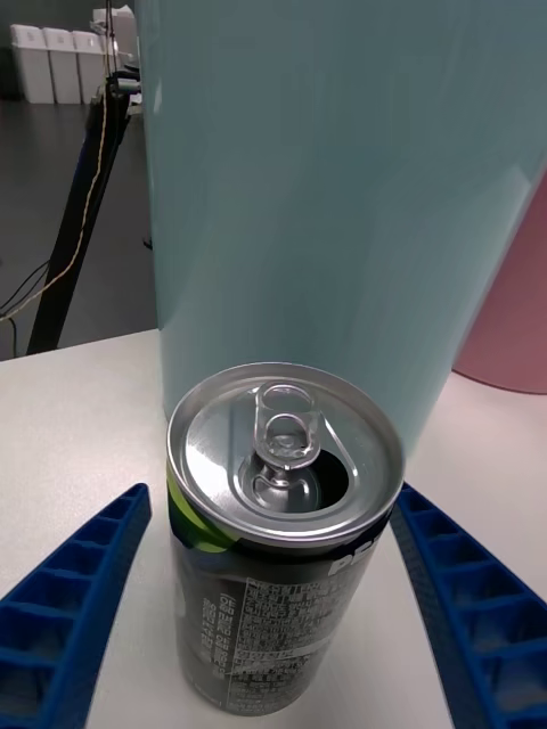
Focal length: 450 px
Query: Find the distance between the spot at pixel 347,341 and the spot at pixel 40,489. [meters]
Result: 0.153m or so.
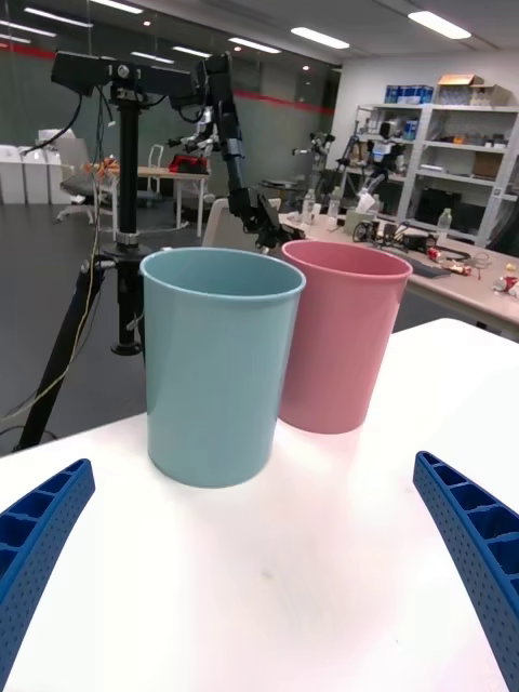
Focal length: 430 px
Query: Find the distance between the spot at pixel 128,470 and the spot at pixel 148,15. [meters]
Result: 7.732m or so.
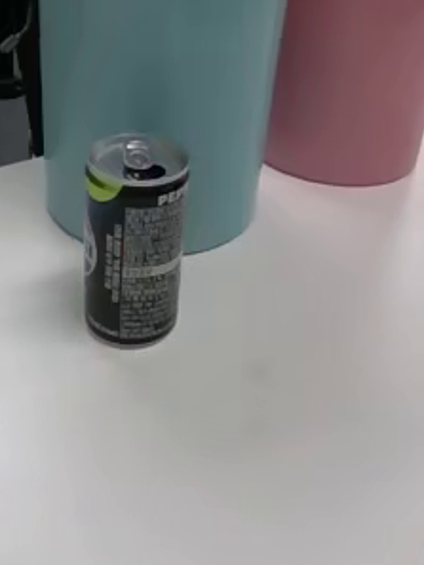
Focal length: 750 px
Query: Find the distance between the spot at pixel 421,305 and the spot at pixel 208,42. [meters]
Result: 0.205m or so.
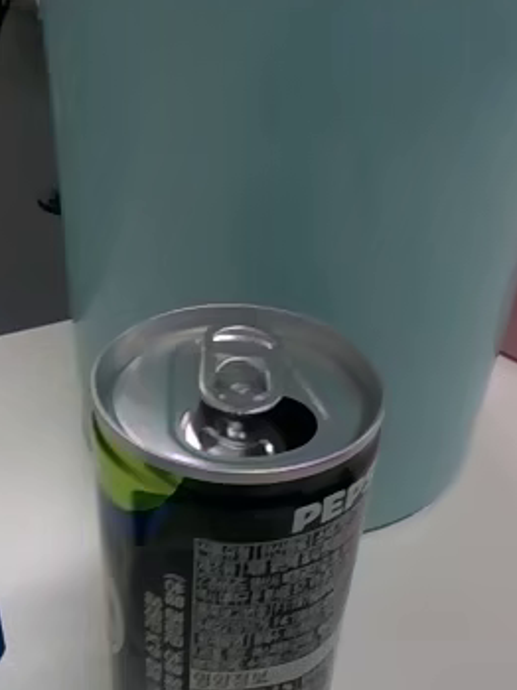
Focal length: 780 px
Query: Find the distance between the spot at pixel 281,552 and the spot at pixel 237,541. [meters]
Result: 0.008m or so.
